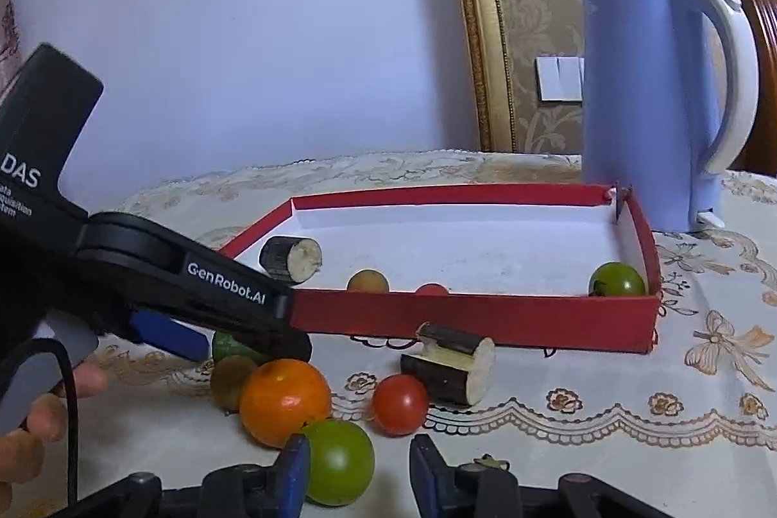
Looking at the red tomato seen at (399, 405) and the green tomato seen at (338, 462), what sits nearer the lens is the green tomato.
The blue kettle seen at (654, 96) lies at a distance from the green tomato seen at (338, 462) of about 37.7 cm.
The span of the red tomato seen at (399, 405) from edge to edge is 2.6 cm.
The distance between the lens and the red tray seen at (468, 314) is 25.6 cm.
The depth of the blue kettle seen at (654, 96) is 30.9 cm.
